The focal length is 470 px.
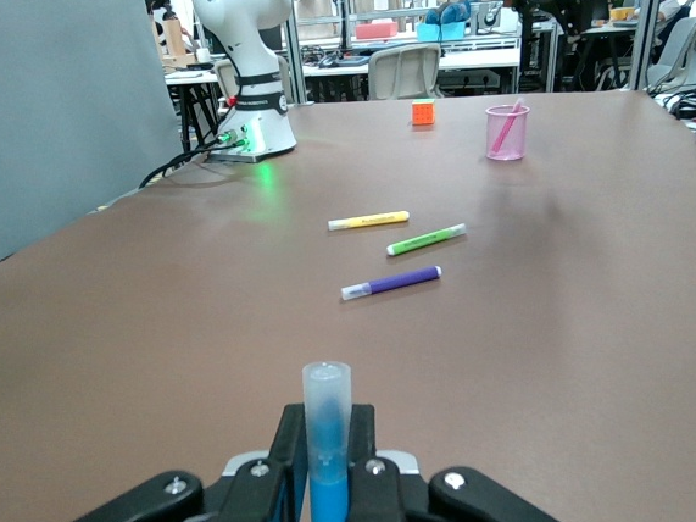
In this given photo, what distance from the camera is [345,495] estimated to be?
14.5cm

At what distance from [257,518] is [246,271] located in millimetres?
596

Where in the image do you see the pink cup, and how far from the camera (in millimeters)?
(507,133), 962 millimeters

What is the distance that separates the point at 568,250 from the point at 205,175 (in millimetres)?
822

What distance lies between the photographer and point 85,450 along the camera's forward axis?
1.365 ft

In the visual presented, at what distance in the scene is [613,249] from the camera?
0.628 metres

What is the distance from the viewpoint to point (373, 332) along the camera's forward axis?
522 millimetres

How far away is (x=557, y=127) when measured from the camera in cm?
119.6

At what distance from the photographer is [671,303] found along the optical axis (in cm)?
51.1

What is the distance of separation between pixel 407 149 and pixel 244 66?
0.438m

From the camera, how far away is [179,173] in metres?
1.151

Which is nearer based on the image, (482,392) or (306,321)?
(482,392)

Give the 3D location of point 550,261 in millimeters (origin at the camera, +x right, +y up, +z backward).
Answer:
(268, -1, -616)

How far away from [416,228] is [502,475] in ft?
1.466

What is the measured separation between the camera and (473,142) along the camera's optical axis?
1.144m

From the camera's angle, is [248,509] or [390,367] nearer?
[248,509]

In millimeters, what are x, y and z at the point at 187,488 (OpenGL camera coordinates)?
(-37, -52, -109)

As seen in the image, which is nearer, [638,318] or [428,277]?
[638,318]
